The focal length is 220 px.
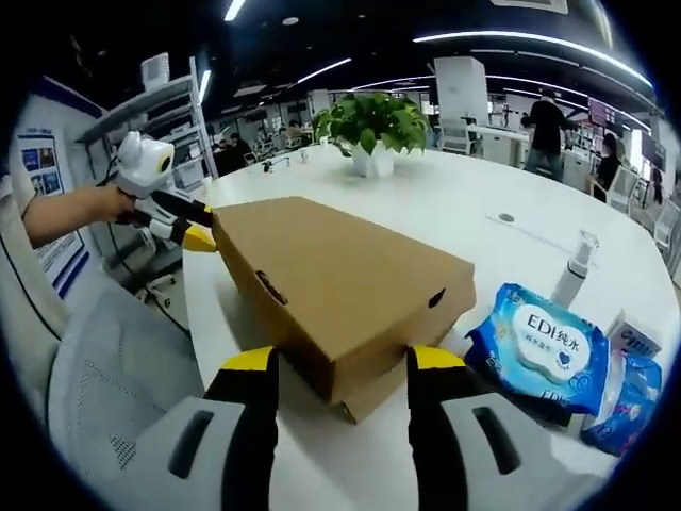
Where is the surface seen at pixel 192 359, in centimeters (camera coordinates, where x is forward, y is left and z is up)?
(23.5, 20.8, -15.0)

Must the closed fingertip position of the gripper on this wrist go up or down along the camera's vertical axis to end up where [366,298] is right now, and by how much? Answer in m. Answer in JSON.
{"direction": "up", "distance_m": 0.031}

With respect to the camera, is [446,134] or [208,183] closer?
[208,183]

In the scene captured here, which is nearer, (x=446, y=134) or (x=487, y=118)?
(x=446, y=134)

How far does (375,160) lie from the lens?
26.55 inches

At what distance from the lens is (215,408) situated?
0.053 meters

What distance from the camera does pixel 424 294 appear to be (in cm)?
11.6

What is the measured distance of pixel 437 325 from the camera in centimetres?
12.9

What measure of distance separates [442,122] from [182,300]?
3862mm

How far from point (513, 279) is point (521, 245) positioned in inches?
4.26

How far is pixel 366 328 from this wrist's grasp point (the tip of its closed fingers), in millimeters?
39

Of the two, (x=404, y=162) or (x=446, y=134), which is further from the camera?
(x=446, y=134)

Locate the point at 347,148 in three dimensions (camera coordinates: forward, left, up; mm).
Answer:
(703, -21, 349)

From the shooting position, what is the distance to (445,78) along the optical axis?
147.38 inches

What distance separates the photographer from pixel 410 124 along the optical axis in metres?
0.558

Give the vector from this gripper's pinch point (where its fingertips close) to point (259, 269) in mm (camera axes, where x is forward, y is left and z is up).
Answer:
(8, 64, 44)

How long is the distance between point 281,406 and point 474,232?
1.330 ft

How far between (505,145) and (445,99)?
311.0cm

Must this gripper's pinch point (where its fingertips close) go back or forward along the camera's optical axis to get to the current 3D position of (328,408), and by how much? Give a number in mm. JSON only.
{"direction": "forward", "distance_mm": 42}

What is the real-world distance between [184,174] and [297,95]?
5.324 metres

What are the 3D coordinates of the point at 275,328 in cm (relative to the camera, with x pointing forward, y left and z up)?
(12.1, 3.8, -4.5)

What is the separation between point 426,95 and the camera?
457.5 cm

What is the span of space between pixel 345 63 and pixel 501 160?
452.1 cm

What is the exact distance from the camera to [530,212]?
0.397 meters

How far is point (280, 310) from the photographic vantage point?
0.360ft

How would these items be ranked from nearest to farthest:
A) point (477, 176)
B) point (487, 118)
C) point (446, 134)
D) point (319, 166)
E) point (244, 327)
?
point (244, 327)
point (477, 176)
point (319, 166)
point (446, 134)
point (487, 118)

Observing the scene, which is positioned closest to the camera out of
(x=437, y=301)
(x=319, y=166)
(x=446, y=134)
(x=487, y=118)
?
(x=437, y=301)
